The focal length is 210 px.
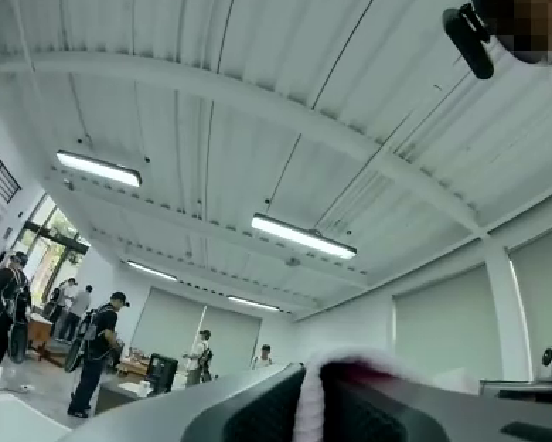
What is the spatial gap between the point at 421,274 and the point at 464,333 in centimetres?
102.9

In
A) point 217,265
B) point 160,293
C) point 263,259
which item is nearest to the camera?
point 263,259

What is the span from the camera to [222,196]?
8.244 ft

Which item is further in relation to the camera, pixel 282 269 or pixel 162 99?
pixel 282 269

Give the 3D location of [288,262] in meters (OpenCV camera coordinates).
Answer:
(0.147, 0.525, 2.655)

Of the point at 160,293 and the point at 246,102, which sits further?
the point at 160,293

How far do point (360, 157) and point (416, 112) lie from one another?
50.3cm

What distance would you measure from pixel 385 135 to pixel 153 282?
5456 millimetres

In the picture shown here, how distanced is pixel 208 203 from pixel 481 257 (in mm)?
3277

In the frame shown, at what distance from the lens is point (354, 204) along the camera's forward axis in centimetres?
213.4

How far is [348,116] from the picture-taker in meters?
1.49

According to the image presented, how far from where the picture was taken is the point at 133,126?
6.393 ft

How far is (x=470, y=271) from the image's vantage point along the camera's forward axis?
6.076ft

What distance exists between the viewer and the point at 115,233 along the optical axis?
405.5 cm

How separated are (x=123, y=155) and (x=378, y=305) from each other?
4.12 meters

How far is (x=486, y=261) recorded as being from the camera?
1.59 metres

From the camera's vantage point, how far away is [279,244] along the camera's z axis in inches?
119.94

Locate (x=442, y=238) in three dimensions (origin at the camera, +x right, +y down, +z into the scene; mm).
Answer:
(1962, 154, 2087)

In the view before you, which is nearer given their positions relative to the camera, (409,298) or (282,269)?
(409,298)

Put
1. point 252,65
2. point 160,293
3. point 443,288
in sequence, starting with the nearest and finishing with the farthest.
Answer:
point 252,65
point 443,288
point 160,293

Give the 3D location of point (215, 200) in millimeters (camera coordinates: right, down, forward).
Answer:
(-724, -254, 2604)

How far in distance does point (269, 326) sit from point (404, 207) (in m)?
3.73

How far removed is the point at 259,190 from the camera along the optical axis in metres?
2.31
